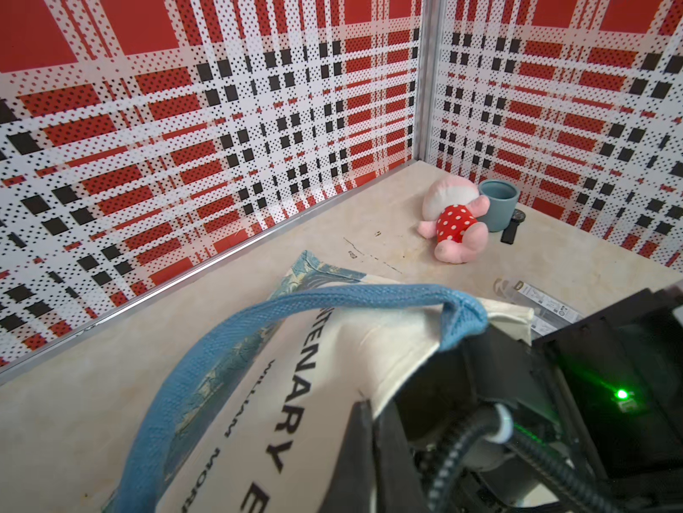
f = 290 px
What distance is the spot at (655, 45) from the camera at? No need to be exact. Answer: 15 inches
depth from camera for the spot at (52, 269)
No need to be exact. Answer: 18 inches
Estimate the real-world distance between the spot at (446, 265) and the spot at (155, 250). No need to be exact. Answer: 20 inches
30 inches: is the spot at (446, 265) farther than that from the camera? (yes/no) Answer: no
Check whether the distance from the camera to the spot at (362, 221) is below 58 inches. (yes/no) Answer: yes
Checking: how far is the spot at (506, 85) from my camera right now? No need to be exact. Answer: 23 inches
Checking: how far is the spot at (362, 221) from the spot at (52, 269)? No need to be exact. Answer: 20 inches
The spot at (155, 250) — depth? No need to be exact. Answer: 21 inches
